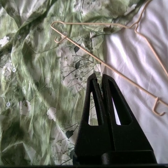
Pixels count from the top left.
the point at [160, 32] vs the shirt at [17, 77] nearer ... The point at [160, 32].
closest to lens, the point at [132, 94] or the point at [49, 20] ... The point at [132, 94].
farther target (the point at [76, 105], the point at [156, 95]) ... The point at [76, 105].
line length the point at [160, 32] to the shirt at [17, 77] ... 39.2 centimetres.
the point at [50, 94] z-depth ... 38.2 centimetres.
